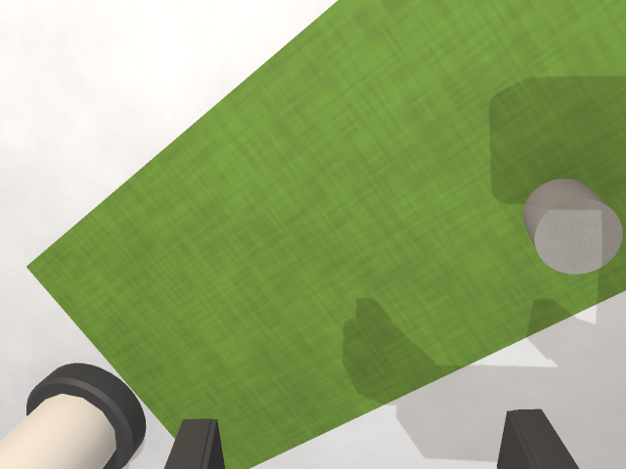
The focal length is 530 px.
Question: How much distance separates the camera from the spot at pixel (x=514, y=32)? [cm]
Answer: I'd say 26.1 cm.

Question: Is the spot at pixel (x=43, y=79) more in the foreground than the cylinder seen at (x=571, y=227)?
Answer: No

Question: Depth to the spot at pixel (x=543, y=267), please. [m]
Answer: Depth: 0.298 m.

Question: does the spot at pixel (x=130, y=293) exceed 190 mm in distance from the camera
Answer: Yes

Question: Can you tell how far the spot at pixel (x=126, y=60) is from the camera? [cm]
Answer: The depth is 31.1 cm.

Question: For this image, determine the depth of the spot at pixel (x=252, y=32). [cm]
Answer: Its depth is about 29.0 cm.

